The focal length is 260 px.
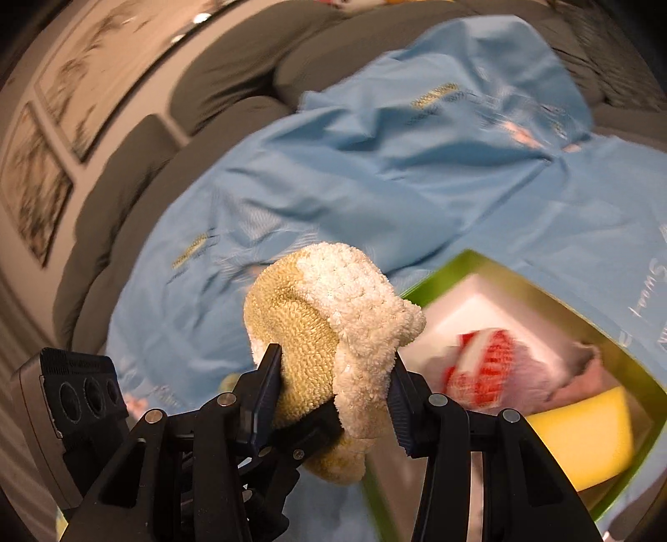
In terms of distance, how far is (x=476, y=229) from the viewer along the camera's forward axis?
1.207 ft

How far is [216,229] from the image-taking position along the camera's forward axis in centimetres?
41.4

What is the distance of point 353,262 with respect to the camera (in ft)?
0.347

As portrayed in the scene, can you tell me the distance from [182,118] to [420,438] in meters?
0.834

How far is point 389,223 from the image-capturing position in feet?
1.220

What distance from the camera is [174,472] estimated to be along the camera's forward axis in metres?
0.050

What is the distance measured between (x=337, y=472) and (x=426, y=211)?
1.225 ft

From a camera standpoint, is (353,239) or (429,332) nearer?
(429,332)

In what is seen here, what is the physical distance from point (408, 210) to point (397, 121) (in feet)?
0.496

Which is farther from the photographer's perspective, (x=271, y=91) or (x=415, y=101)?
(x=271, y=91)

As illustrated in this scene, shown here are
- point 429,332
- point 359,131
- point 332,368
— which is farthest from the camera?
point 359,131

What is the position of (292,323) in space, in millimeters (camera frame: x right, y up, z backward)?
(-17, -16, -105)

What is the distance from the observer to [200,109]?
0.504 m

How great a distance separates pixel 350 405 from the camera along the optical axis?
0.304 feet

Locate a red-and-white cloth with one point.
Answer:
(483, 358)

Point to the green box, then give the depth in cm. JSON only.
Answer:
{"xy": [458, 267], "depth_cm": 25.9}

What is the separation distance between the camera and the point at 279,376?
9.8cm

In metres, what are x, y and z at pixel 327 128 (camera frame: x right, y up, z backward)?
(-0.008, 0.268, -0.382)

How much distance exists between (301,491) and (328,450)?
0.665ft
